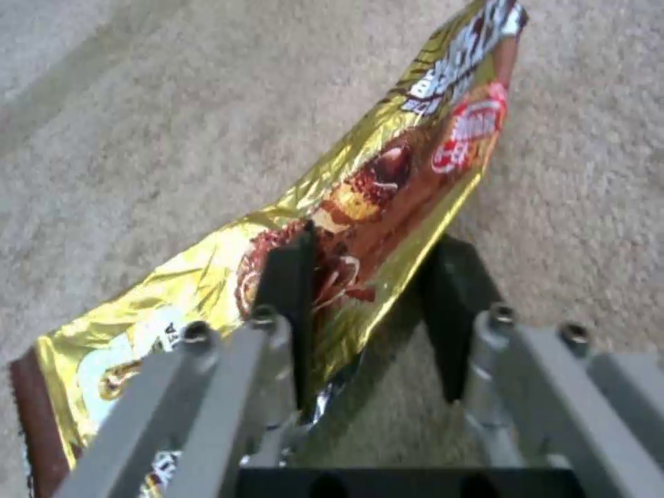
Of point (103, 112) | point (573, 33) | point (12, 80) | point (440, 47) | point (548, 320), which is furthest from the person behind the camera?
point (12, 80)

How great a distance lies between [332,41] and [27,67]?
0.202m

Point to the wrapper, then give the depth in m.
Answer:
(387, 173), 0.124 m

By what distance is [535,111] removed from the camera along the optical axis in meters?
0.141

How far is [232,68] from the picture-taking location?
185mm

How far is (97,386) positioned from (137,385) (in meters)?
0.060

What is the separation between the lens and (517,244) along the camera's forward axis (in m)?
0.121

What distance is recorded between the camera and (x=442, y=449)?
103 mm

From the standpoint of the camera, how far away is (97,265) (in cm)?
14.8

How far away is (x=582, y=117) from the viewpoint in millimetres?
136

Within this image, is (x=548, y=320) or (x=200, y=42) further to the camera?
(x=200, y=42)

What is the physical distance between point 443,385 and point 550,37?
0.135 meters

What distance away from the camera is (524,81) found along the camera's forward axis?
148 mm

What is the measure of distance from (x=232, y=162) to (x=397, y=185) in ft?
0.268

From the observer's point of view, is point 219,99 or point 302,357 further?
point 219,99

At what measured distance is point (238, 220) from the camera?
0.426ft

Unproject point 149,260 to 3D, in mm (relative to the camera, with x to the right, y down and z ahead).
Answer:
(-79, 3, 145)

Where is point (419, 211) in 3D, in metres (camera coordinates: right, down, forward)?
(0.028, -0.010, 0.109)
